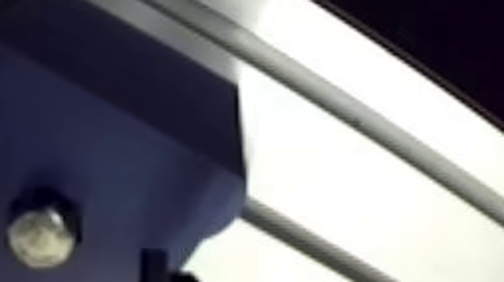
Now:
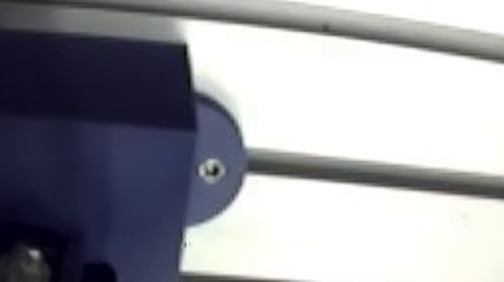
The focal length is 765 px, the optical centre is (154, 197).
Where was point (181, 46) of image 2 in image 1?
[233, 86]
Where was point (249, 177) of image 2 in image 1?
[236, 221]
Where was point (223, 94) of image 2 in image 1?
[246, 140]
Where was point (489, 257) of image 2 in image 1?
out of view
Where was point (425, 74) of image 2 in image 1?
[420, 197]
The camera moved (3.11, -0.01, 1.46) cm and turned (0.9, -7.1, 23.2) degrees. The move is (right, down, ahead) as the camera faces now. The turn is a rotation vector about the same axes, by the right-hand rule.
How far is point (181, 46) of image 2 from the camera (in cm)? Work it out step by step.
Same point in image 1: (233, 86)
Lens distortion: small
With the camera's turn undone = (233, 86) rotated by (-0.9, 7.1, -23.2) degrees = (279, 55)
Parallax in x = 279 - 181 = 98 px
Pixels from centre = 279 - 154 = 125 px
Depth = (focal length × move right - pixels from centre × move ahead) / parallax = (765 × 3.11 - 125 × 1.46) / 98 = (2379.15 - 182.5) / 98 = 2196.65 / 98 = 22.4 cm
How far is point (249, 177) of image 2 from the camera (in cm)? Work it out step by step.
Same point in image 1: (236, 221)
Lens distortion: small
With the camera's turn undone = (236, 221) rotated by (-0.9, 7.1, -23.2) degrees = (336, 179)
Parallax in x = 336 - 249 = 87 px
Pixels from centre = 336 - 154 = 182 px
Depth = (focal length × move right - pixels from centre × move ahead) / parallax = (765 × 3.11 - 182 × 1.46) / 87 = (2379.15 - 265.72) / 87 = 2113.43 / 87 = 24.3 cm
